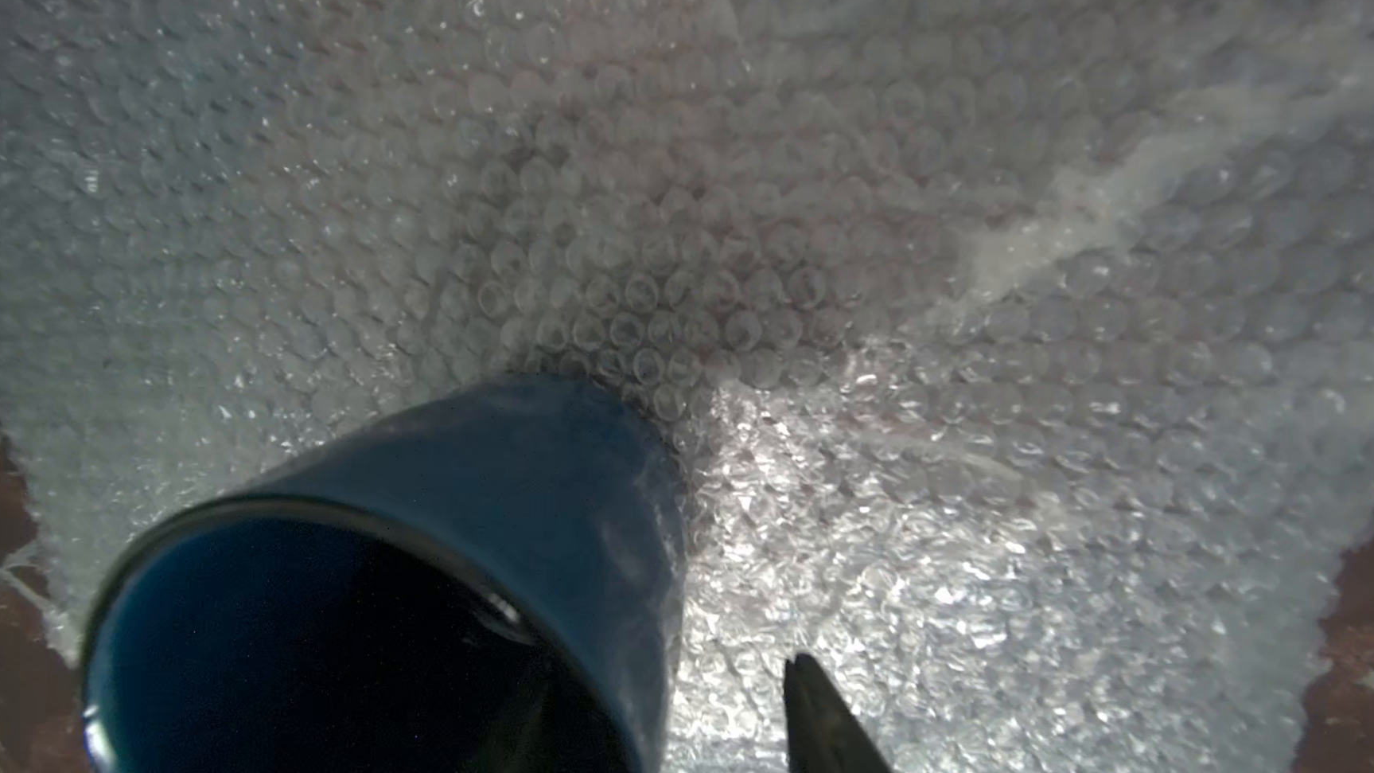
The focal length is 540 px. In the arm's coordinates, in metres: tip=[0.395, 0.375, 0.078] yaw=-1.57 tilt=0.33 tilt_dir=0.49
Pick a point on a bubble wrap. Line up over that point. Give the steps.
Bubble wrap: at (965, 200)
Where the gripper would land: (673, 683)
Error right in the image ~ 0.060 m
Error up in the image ~ 0.084 m
Image right, in the arm's axes = (cos(yaw), sin(yaw)) = (cos(-1.57), sin(-1.57)) = (0.001, -1.000)
Image up, in the arm's axes = (-sin(yaw), cos(yaw)) = (1.000, 0.001)
Move = error right * image right + error up * image up = 0.060 * (0.001, -1.000) + 0.084 * (1.000, 0.001) = (0.084, -0.060) m
Target = tip + move = (0.395, 0.375) + (0.084, -0.060) = (0.479, 0.315) m
Length of the move = sqrt(0.084**2 + (-0.060)**2) = 0.103 m
Lined up before the move (within 0.02 m)? 0.103 >= 0.02, so no
